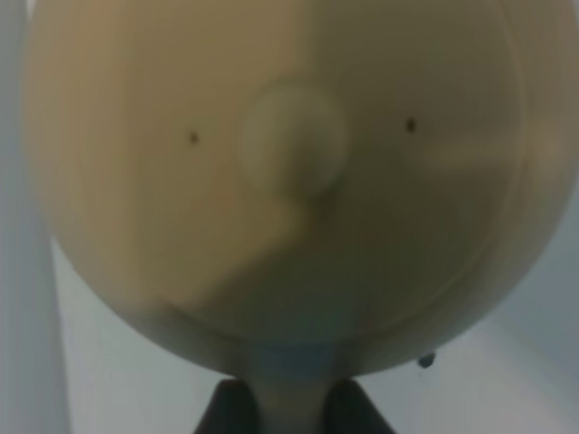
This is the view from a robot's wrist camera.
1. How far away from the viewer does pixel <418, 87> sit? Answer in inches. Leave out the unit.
3.7
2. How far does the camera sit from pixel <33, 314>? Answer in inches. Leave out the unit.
12.3
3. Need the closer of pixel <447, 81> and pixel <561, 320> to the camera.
pixel <447, 81>
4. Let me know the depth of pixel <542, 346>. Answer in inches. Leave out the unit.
8.1
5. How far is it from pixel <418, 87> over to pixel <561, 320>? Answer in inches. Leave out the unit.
5.1
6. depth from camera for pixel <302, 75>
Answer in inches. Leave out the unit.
3.6
